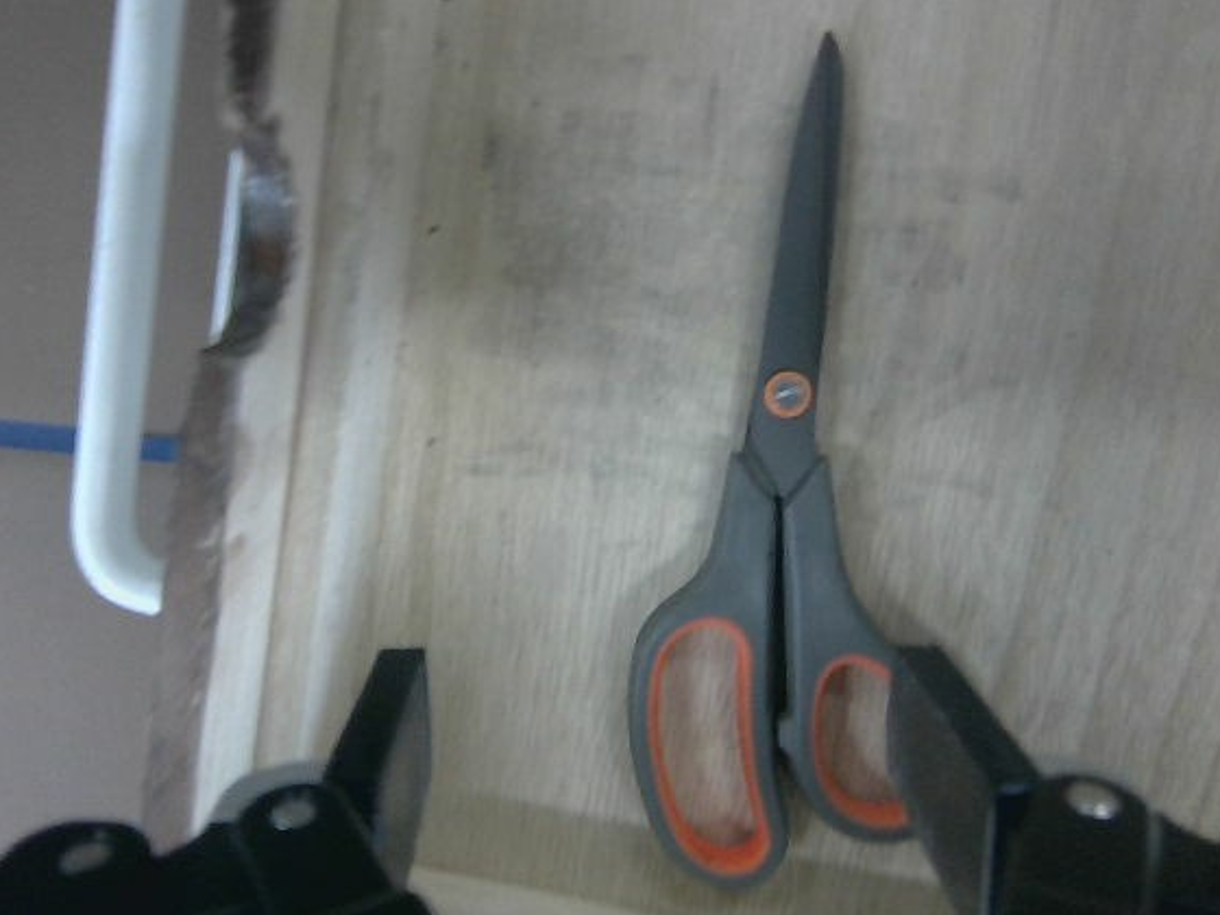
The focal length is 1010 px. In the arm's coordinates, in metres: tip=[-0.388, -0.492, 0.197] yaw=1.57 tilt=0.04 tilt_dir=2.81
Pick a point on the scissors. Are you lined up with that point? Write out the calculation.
Scissors: at (748, 650)
Going straight down, the gripper lands at: (625, 627)
Error right in the image ≈ 0.026 m
Error up in the image ≈ -0.001 m
Image right, in the arm's axes = (cos(yaw), sin(yaw)) = (cos(1.57), sin(1.57)) = (0.001, 1.000)
Image up, in the arm's axes = (-sin(yaw), cos(yaw)) = (-1.000, 0.001)
Move = error right * image right + error up * image up = 0.026 * (0.001, 1.000) + (-0.001) * (-1.000, 0.001) = (0.001, 0.026) m
New position = tip + move = (-0.388, -0.492) + (0.001, 0.026) = (-0.387, -0.466) m
Length of the move = sqrt(0.001^2 + 0.026^2) = 0.026 m
Lined up (within 0.02 m)? 0.026 >= 0.02, so no
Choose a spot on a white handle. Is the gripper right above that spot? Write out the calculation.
White handle: at (123, 571)
Going straight down, the gripper lands at: (625, 627)
Error right in the image ≈ -0.107 m
Error up in the image ≈ 0.020 m
Image right, in the arm's axes = (cos(yaw), sin(yaw)) = (cos(1.57), sin(1.57)) = (0.001, 1.000)
Image up, in the arm's axes = (-sin(yaw), cos(yaw)) = (-1.000, 0.001)
Move = error right * image right + error up * image up = -0.107 * (0.001, 1.000) + 0.020 * (-1.000, 0.001) = (-0.020, -0.107) m
New position = tip + move = (-0.388, -0.492) + (-0.020, -0.107) = (-0.408, -0.599) m
Length of the move = sqrt((-0.020)^2 + (-0.107)^2) = 0.109 m
Lined up (within 0.02 m)? 0.109 >= 0.02, so no
